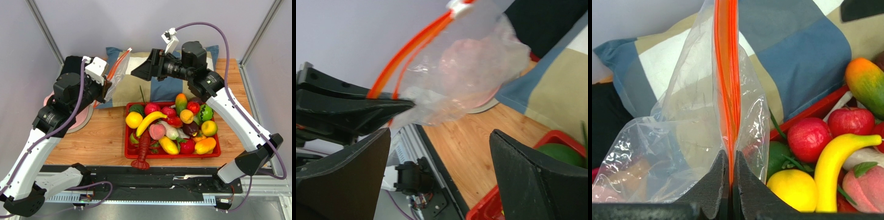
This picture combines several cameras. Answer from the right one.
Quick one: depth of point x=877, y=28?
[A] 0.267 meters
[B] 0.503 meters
B
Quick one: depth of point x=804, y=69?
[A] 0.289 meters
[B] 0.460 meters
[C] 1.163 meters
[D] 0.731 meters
B
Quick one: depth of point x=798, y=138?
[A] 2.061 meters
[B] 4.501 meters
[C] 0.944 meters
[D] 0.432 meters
D
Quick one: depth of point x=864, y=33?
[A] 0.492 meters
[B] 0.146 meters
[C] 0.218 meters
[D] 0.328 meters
A
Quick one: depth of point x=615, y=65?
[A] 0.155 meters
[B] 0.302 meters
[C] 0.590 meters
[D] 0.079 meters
C
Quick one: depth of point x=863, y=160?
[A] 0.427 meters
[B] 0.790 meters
A
